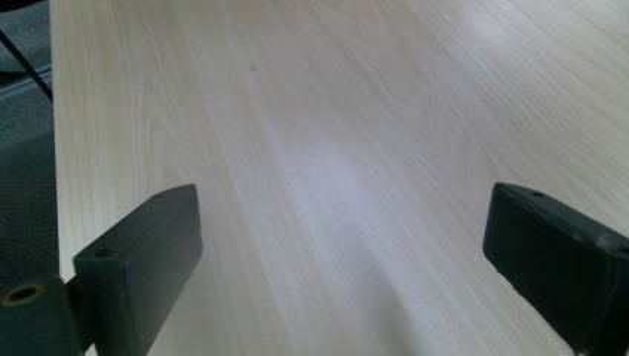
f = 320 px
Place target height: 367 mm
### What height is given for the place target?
The place target height is given as 367 mm.

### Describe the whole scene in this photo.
Two dark gripper fingers reach in from the lower left and lower right over a pale, wood-grained tabletop. The tabletop is empty, with a soft patch of glare on it. Past its left edge, a dark grey area and a thin black line can be seen.

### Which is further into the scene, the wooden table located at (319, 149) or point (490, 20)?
Point (490, 20).

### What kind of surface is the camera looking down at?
It is looking down at a light surface with a wood-grain pattern.

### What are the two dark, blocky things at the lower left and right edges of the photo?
The gripper's fingers

